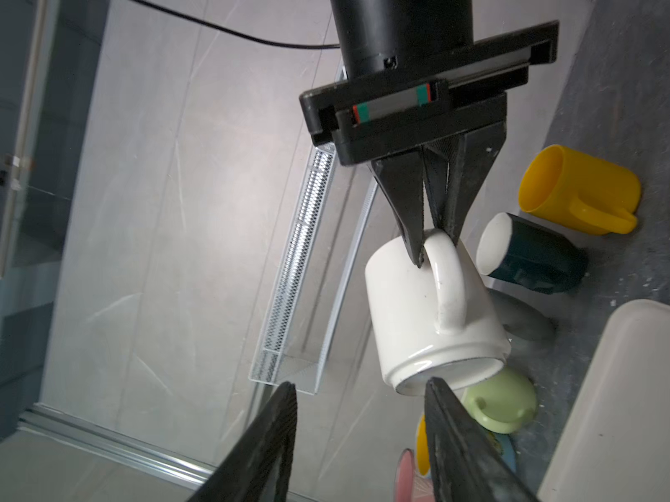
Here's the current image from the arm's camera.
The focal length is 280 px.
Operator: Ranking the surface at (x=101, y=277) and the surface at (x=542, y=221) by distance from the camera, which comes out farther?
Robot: The surface at (x=101, y=277).
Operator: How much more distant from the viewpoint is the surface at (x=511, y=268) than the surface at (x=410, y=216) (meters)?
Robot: 0.195 m.
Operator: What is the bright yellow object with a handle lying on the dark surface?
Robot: A yellow mug
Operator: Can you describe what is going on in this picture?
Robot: A black robotic gripper is holding an object by its handle above a dark speckled surface. Several colourful cups lie nearby, along with a pale tray, and a large tiled area fills the other side of the view. Two dark fingers show at the bottom edge.
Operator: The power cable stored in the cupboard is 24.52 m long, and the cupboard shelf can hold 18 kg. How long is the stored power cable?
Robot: The stored power cable is 24.52 m long.
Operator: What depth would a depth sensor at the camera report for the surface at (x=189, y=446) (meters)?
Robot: 0.746 m.
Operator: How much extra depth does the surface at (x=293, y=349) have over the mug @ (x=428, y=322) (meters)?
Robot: 0.520 m.
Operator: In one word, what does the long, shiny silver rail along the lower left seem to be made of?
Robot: Metal
